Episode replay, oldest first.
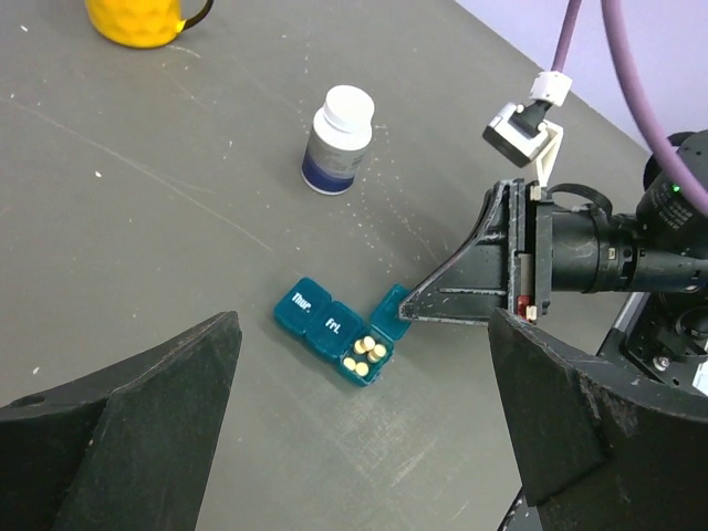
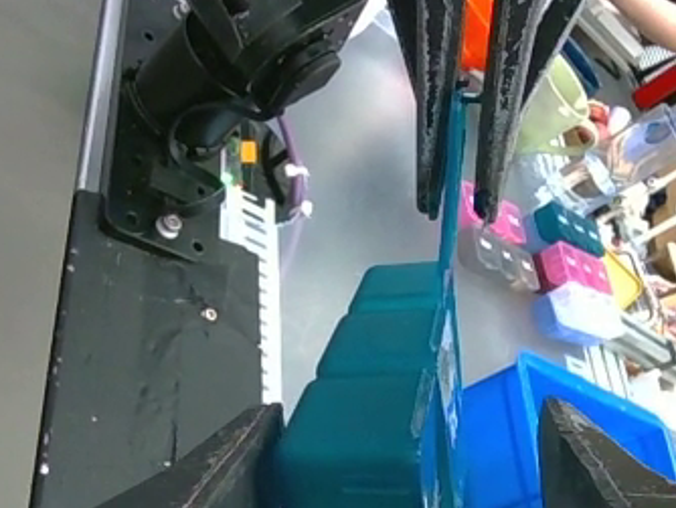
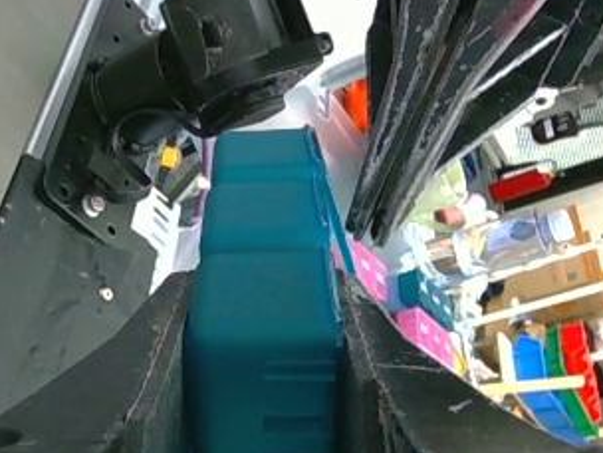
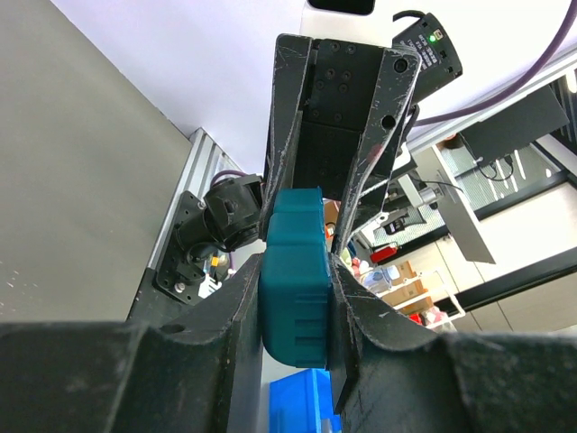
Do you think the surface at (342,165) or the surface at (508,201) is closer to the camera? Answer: the surface at (342,165)
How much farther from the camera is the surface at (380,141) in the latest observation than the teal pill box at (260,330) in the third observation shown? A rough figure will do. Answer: 8 cm
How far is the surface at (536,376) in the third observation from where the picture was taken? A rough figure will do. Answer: 289 cm
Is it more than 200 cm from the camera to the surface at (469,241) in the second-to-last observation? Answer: nope
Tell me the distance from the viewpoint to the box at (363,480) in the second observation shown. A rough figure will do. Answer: 11 cm
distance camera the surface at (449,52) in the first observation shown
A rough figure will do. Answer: 59 cm
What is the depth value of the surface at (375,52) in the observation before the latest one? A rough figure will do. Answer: 22 cm
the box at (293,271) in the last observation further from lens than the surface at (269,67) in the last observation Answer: nope
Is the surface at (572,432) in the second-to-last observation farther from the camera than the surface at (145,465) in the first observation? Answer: yep
